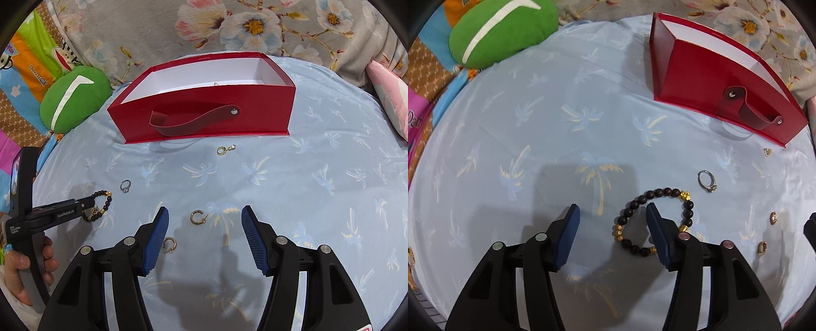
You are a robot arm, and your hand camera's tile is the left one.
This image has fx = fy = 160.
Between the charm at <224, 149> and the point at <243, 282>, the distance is 18.7 cm.
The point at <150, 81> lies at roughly 38.3 cm from the camera.
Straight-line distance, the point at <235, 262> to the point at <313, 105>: 37.4 cm.
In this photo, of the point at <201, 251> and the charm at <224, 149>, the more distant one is the charm at <224, 149>.
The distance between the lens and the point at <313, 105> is 29.4 cm.
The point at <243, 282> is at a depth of 12.9 cm.
